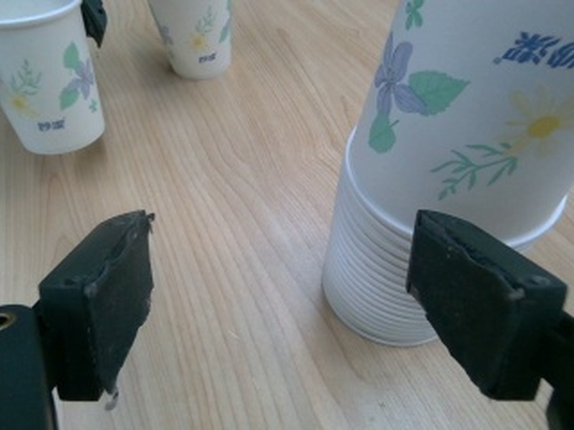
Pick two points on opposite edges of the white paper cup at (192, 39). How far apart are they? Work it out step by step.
Actual size ≈ 5.4 cm
Endpoints: (162, 39), (230, 39)
Apparent size = 230 - 162 = 68 px
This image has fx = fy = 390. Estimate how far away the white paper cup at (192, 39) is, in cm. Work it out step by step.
Depth = focal length · actual size / apparent size = 390 · 5.4 / 68 = 31.0 cm
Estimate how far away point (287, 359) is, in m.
0.194
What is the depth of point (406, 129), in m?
0.103
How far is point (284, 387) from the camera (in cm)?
18.6
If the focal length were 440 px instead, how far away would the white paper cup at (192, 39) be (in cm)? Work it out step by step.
Depth = focal length · actual size / apparent size = 440 · 5.4 / 68 = 34.9 cm
